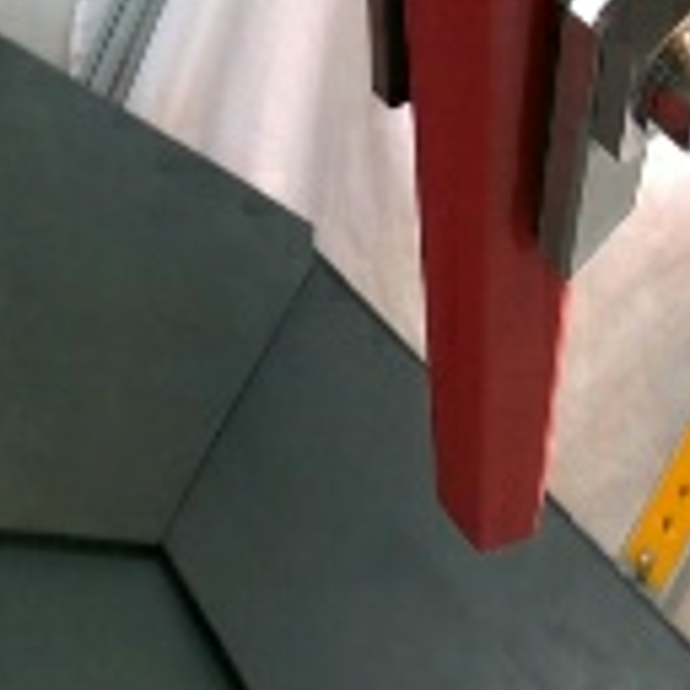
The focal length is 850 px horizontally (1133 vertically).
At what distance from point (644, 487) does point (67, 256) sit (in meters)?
0.396

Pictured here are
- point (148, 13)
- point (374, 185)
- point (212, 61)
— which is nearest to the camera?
point (374, 185)

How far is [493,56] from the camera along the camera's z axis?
0.118 m

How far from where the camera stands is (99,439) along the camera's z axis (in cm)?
50.8

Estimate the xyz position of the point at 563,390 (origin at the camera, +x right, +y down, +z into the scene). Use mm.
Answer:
(164, 26, 622)

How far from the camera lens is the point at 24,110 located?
1.630 ft

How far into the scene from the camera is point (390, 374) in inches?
23.53

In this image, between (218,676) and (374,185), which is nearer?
(218,676)

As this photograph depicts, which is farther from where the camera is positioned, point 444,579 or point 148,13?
point 148,13

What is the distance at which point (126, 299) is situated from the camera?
0.535 m

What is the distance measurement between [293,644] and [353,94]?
1.440 feet

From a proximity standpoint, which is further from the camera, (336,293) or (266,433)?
(336,293)

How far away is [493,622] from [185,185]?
296mm

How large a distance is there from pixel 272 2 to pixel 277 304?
0.359 m

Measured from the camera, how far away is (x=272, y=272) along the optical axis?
64.1 cm

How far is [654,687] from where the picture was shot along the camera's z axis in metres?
0.451

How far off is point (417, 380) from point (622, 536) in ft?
0.552

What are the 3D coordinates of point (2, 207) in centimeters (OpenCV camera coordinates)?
(-18.4, -5.6, 47.8)

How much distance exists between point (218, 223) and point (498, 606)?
27.6 cm

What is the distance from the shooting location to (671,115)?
10.8cm

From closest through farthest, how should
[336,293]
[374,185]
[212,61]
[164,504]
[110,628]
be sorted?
[110,628]
[164,504]
[336,293]
[374,185]
[212,61]

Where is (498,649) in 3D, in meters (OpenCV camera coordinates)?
(0.087, 0.128, 0.472)

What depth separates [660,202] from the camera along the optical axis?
1.938ft
